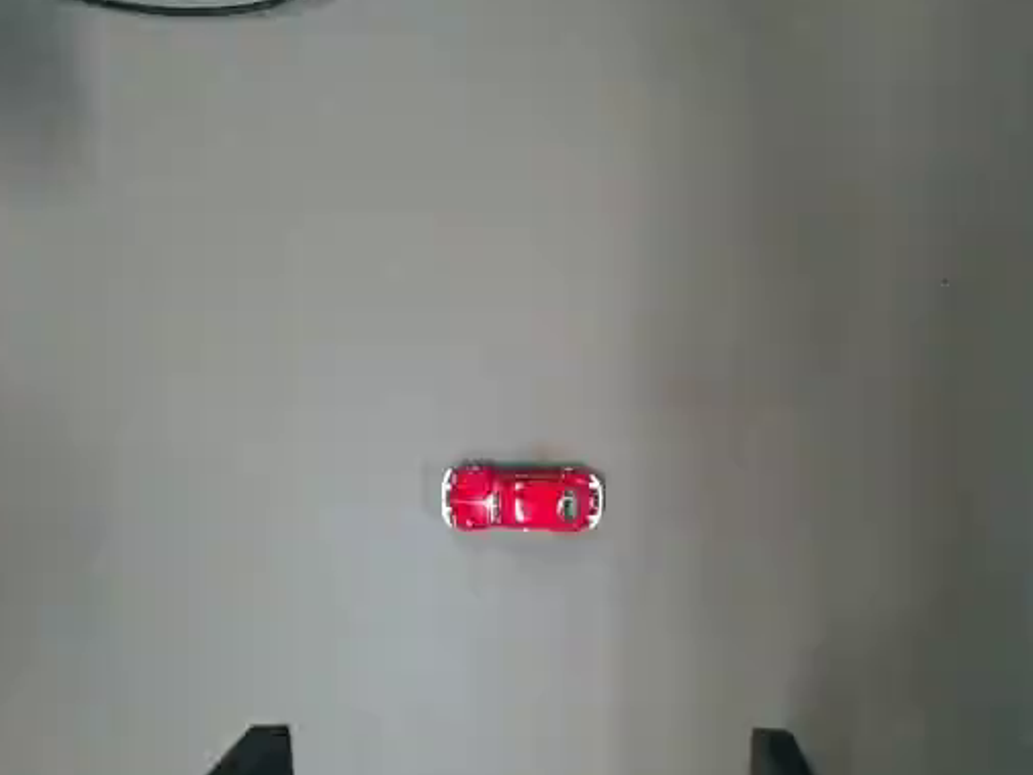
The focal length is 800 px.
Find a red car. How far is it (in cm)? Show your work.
Location: (485, 495)
Opposite edges: (442, 496), (602, 499)
Size in the image = sqrt((602 - 442)^2 + (499 - 496)^2) = 160 px
Real size: about 11.6 cm
Distance from the camera = focal length * real size / size in the image = 800 * 11.6 / 160 = 58.0 cm
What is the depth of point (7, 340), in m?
0.578
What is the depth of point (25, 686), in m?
0.613
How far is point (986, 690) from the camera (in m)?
0.611
